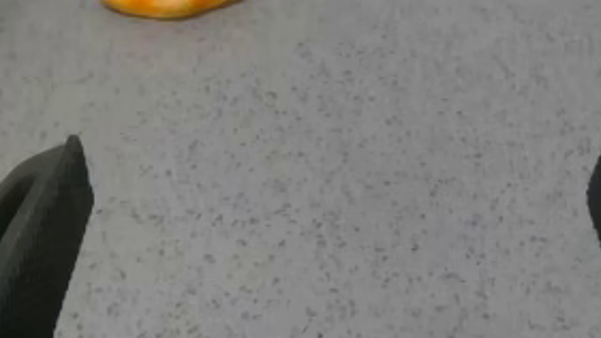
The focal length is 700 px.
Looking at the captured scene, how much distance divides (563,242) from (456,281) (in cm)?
5.9

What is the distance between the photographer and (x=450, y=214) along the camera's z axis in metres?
0.338

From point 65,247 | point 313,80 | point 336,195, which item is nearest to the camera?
point 65,247

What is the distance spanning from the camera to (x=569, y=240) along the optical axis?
32.9cm

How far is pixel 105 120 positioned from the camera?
378 millimetres

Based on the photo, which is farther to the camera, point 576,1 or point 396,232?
point 576,1

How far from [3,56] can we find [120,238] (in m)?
0.169

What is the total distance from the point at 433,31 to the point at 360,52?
0.055 m

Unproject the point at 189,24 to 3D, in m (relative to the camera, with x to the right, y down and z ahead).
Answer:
(-0.071, -0.092, 0.445)

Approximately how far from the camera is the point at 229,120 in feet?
1.252

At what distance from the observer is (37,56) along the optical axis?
1.370 ft

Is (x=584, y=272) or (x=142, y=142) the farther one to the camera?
(x=142, y=142)

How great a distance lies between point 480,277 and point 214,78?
191 mm

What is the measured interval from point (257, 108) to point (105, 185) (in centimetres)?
9.6

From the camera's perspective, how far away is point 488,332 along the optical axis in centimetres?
29.1

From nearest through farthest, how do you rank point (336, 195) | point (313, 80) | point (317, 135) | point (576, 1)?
point (336, 195) → point (317, 135) → point (313, 80) → point (576, 1)

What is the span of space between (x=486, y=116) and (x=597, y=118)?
63 millimetres

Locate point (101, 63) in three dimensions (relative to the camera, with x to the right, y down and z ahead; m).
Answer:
(-0.119, -0.063, 0.414)

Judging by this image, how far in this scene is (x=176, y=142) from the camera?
0.367 m

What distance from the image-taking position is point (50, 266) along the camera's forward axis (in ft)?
0.339

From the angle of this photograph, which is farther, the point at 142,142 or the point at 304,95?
the point at 304,95

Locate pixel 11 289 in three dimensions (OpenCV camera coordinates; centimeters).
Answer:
(-3.7, 1.6, 8.8)

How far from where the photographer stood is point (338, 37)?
1.446 ft
